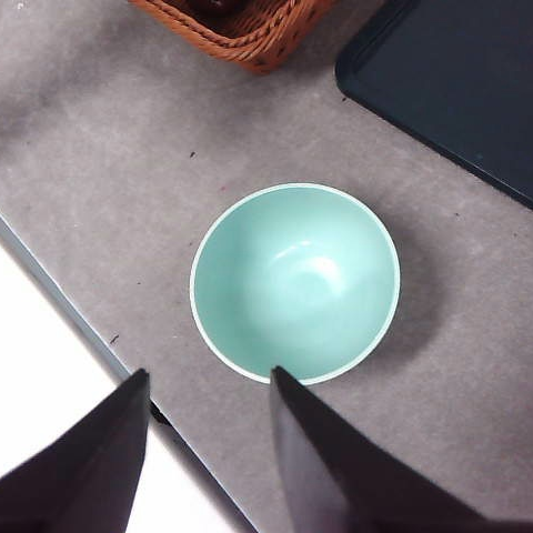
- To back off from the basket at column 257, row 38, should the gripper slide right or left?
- left
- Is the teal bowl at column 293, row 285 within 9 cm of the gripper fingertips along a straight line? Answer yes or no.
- no
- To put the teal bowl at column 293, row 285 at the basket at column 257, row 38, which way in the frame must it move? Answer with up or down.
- up
